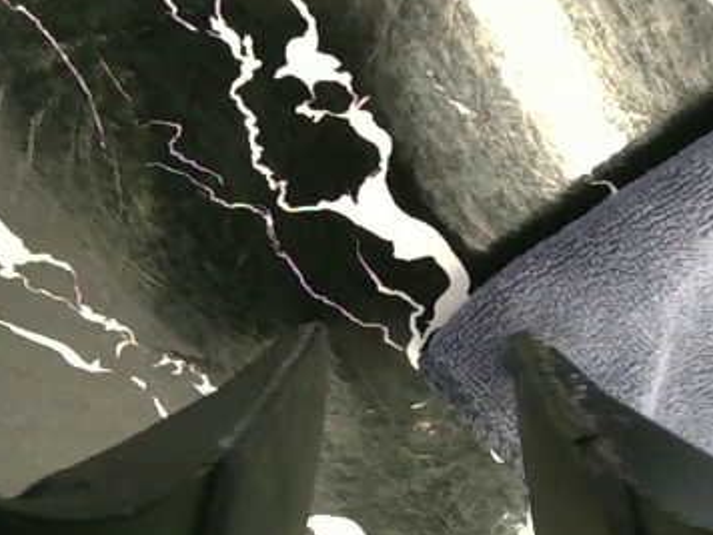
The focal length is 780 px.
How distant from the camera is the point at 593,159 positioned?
0.147m

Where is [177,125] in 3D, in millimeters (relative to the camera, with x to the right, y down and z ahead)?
(-31, -25, 140)

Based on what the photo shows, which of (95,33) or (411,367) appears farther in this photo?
(411,367)

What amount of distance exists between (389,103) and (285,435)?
2.48 inches

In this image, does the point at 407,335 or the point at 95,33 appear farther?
the point at 407,335

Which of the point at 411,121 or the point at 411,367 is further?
the point at 411,367

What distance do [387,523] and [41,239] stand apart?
97 millimetres

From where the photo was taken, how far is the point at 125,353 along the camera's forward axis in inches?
6.22

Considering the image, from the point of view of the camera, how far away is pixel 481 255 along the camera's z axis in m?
0.154

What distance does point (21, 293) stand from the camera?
0.496ft

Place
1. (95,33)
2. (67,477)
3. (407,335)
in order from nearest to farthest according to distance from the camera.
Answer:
(67,477)
(95,33)
(407,335)

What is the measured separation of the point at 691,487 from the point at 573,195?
0.086 metres

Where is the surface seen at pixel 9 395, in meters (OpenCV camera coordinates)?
(-0.068, 0.025, 0.160)

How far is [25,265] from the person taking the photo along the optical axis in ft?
0.489

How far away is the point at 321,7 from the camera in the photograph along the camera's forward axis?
13.3 centimetres

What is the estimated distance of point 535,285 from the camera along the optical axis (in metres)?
0.151

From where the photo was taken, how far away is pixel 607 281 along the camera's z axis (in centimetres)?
15.0

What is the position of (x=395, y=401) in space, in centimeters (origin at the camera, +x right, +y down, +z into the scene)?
(0.9, 2.8, 16.7)

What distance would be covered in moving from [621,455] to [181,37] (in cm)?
9.7

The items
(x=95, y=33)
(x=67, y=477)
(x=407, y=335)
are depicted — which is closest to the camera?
(x=67, y=477)

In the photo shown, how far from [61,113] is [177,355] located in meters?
0.051

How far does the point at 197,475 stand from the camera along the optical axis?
77 mm

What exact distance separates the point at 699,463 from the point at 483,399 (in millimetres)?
80
